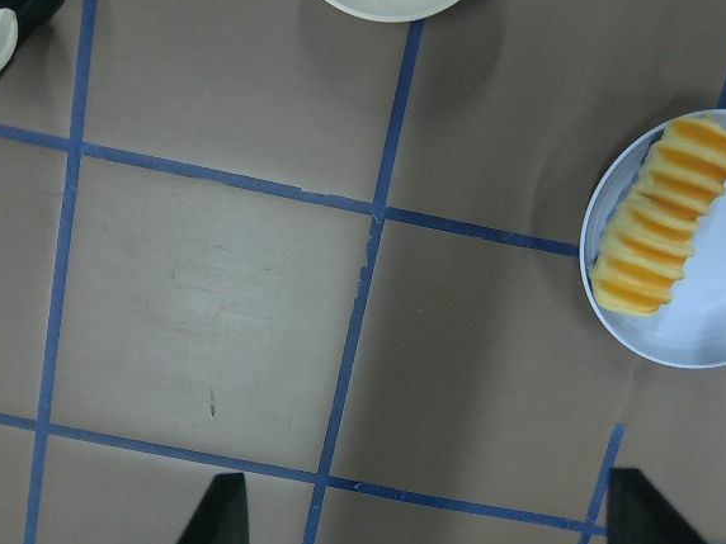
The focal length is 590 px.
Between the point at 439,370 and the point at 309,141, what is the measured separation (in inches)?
8.41

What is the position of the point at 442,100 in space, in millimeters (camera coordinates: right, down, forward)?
(60, -130, 444)

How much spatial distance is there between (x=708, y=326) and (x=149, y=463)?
1.574 ft

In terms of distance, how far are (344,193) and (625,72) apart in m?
0.231

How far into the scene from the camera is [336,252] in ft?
1.538

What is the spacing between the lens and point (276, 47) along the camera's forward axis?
17.27 inches

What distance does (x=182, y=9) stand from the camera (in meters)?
0.434

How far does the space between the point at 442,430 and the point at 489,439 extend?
0.041 metres

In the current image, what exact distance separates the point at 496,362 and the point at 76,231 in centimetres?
35.3

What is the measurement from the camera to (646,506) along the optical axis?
0.123 m

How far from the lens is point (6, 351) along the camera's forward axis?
48.8 cm

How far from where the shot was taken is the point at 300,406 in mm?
495

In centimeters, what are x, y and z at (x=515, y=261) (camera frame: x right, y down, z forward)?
(12.3, -0.8, 46.9)

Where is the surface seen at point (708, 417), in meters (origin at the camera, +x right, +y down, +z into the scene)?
(0.296, 0.125, 0.496)

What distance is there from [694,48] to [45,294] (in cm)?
53.9

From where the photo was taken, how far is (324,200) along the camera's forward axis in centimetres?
46.1

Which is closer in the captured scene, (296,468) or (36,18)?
(36,18)

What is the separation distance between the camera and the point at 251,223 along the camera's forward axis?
1.526 ft

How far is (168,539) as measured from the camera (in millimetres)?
522

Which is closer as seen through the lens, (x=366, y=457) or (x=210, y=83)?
(x=210, y=83)
